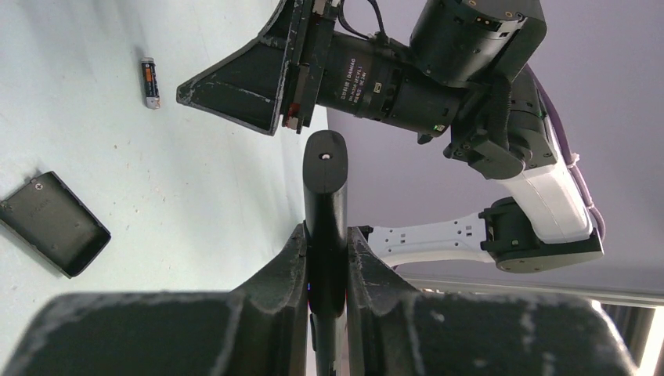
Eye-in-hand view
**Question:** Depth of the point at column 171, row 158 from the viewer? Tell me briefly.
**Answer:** Roughly 321 mm from the viewpoint.

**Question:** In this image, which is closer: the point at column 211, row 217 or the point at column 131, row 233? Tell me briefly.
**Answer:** The point at column 131, row 233.

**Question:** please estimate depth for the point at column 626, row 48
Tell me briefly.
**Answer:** Roughly 675 mm from the viewpoint.

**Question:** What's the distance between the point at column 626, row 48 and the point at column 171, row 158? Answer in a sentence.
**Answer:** It comes to 864 mm.

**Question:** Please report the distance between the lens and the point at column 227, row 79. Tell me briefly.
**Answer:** Estimated at 239 mm.

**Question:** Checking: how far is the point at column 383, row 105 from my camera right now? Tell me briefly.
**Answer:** Close to 250 mm.

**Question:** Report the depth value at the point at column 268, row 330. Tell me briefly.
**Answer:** About 47 mm from the camera.

